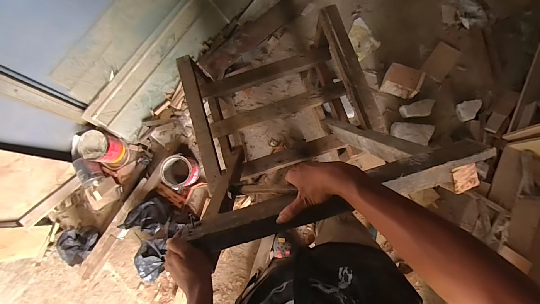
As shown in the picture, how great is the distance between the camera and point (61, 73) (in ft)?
3.85

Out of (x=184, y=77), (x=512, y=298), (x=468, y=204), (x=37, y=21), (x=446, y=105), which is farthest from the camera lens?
(x=446, y=105)

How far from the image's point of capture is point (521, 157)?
1.21 metres

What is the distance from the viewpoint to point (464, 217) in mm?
1223

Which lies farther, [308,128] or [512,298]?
[308,128]

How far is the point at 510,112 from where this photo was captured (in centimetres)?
127.8

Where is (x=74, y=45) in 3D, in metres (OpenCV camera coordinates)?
(-0.851, -0.465, 1.161)

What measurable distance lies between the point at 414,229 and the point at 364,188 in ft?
0.25

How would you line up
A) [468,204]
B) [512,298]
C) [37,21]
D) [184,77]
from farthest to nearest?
[468,204] > [37,21] > [184,77] > [512,298]

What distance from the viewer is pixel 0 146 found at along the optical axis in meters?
1.15

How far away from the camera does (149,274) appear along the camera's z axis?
1.24 m

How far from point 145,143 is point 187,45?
0.59 m

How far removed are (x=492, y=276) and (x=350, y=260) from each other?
20.4cm

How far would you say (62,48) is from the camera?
46.25 inches

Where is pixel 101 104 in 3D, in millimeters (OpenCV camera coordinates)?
(-843, -238, 1332)

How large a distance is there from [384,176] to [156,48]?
52.82 inches

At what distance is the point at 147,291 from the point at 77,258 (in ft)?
1.18

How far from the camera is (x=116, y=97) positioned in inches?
53.51

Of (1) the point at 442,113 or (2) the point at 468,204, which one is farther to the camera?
(1) the point at 442,113

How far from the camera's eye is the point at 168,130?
1471 mm

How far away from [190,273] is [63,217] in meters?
1.43

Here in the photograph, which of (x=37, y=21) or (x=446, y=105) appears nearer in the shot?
(x=37, y=21)

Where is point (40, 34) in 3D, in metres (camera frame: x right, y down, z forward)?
(-0.936, -0.481, 1.086)
